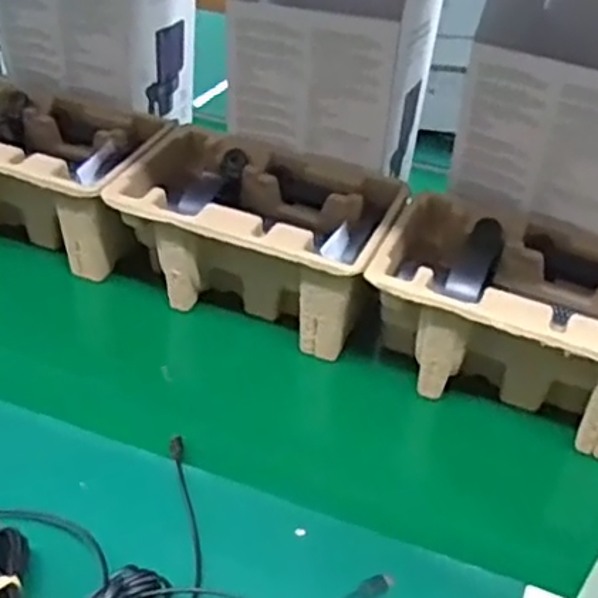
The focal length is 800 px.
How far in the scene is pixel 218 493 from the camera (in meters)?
0.549

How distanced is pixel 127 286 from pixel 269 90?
21.8cm

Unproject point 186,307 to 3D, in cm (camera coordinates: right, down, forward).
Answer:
(-9.8, 0.7, 70.0)

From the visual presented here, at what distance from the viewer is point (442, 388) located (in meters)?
0.635

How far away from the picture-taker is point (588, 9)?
0.705 meters

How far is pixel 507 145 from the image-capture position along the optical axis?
2.197 feet

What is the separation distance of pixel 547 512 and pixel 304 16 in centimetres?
44.7

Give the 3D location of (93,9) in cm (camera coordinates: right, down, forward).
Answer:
(-19.2, -27.0, 74.0)

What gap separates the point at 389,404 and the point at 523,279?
148 mm

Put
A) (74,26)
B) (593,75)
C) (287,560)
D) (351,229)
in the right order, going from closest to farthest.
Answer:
(287,560), (593,75), (351,229), (74,26)

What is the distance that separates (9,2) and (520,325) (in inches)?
22.47

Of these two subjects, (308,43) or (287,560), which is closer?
(287,560)

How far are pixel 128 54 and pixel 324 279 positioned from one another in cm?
32.7

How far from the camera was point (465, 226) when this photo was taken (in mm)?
673

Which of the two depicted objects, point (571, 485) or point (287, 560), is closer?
point (287, 560)

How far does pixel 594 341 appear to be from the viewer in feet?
1.815

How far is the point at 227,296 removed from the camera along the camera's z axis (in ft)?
2.336

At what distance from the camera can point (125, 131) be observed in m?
0.735

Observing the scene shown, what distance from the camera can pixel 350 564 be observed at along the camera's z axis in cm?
51.3

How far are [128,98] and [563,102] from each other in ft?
1.345

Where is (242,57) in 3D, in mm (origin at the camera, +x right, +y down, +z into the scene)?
(-50, -212, 701)

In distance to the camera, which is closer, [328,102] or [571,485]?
[571,485]

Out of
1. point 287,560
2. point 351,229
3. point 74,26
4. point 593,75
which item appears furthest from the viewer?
point 74,26
